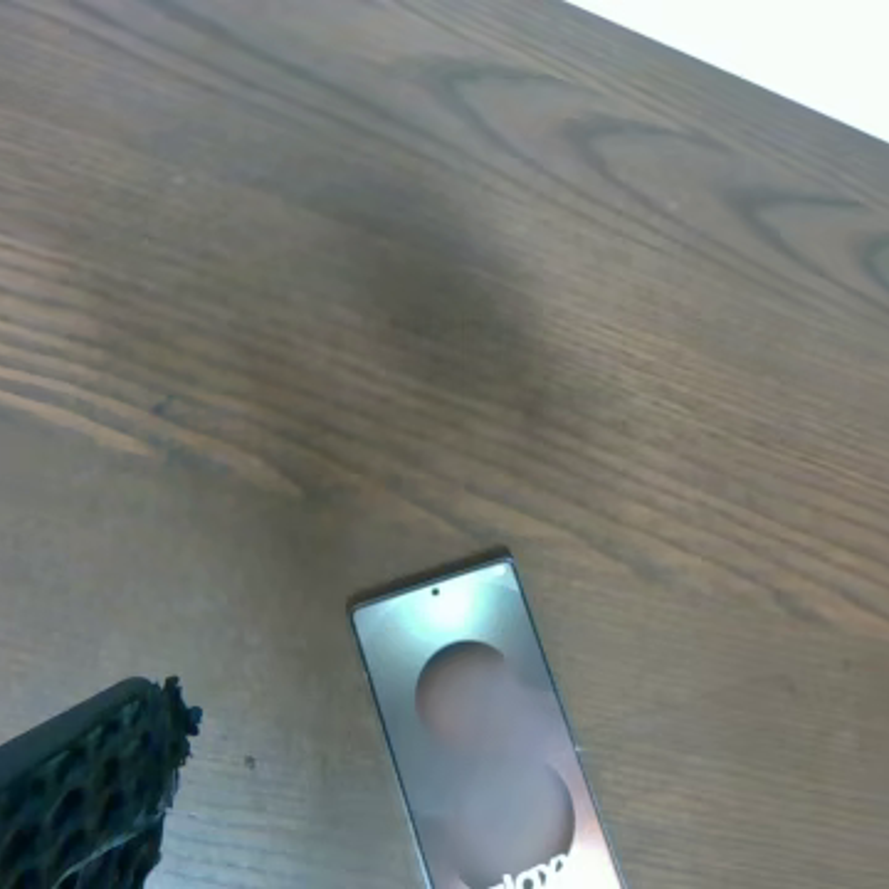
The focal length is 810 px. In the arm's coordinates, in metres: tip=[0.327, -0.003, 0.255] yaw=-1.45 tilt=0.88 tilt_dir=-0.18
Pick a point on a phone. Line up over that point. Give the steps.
Phone: at (502, 811)
Going straight down, the gripper lands at: (325, 745)
Offset right in the image ≈ 0.076 m
Offset up in the image ≈ -0.024 m
Image right, in the arm's axes = (cos(yaw), sin(yaw)) = (cos(-1.45), sin(-1.45)) = (0.121, -0.993)
Image up, in the arm's axes = (-sin(yaw), cos(yaw)) = (0.993, 0.121)
Move = offset right · image right + offset up · image up = 0.076 · (0.121, -0.993) + (-0.024) · (0.993, 0.121) = (-0.015, -0.078) m
Target = tip + move = (0.327, -0.003) + (-0.015, -0.078) = (0.312, -0.081) m
Distance to move = √((-0.015)² + (-0.078)²) = 0.079 m
Lined up before moving (within 0.02 m)? 0.079 ≥ 0.02, so no
